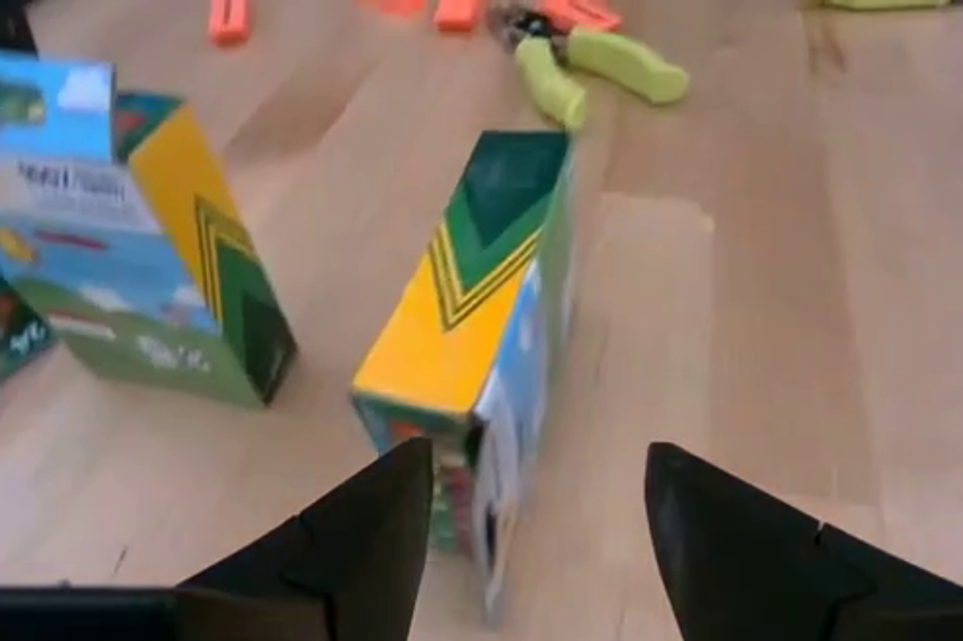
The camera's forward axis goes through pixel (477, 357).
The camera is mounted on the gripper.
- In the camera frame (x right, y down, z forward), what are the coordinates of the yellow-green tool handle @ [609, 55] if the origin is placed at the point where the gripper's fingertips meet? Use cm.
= [5.8, -17.6, 21.6]
